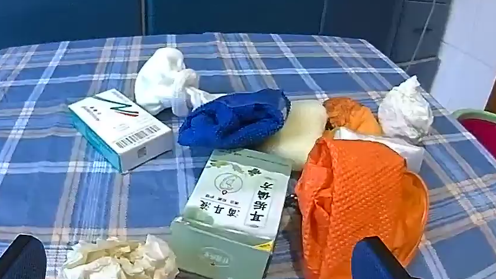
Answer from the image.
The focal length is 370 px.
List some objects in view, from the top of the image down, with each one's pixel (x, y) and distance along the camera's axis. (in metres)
1. crumpled white plastic bag: [164, 81], 0.307 m
2. crumpled white paper: [404, 112], 0.274 m
3. blue cloth: [242, 120], 0.257 m
4. yellow sponge: [306, 120], 0.286 m

